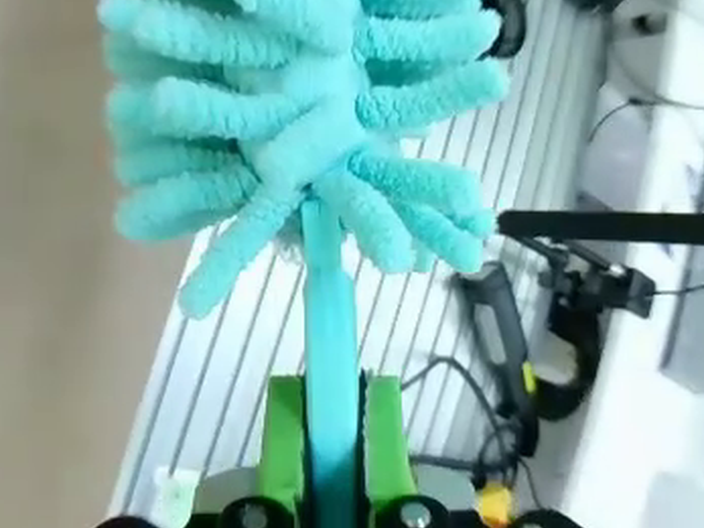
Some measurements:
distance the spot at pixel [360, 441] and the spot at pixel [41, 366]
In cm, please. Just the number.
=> 29.8
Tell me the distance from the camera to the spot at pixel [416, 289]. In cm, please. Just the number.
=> 72.7
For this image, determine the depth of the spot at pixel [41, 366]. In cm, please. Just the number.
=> 37.4
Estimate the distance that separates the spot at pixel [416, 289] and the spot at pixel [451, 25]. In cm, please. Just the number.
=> 60.0
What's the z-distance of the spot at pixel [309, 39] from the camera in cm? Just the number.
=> 11.5
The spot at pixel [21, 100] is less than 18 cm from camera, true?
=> No
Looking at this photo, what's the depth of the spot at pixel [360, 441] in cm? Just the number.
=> 13.0
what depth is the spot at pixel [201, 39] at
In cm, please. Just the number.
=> 11.5
